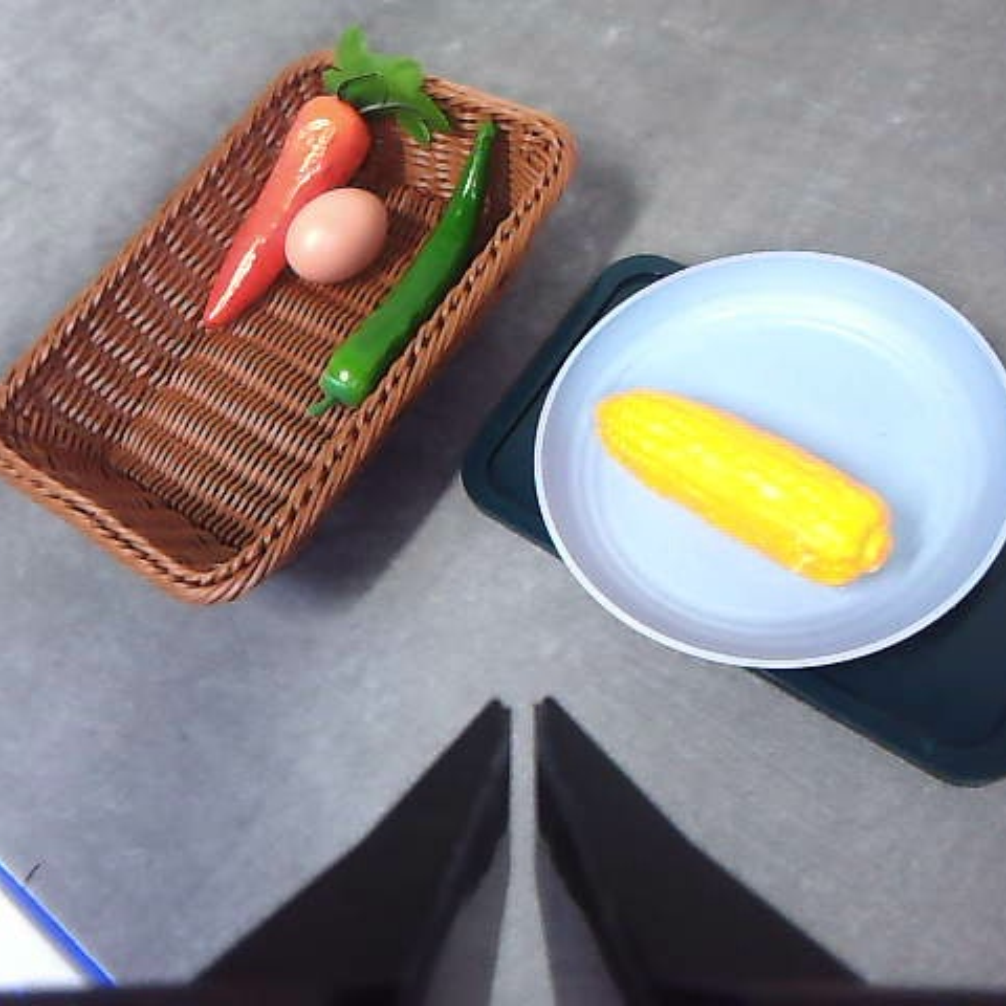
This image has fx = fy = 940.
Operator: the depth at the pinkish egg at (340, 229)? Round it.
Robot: 19in
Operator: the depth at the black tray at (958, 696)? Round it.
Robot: 14in
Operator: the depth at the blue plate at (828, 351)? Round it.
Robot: 17in
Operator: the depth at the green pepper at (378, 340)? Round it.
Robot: 18in
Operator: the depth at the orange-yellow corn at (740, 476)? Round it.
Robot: 15in
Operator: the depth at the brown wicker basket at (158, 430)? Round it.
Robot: 20in
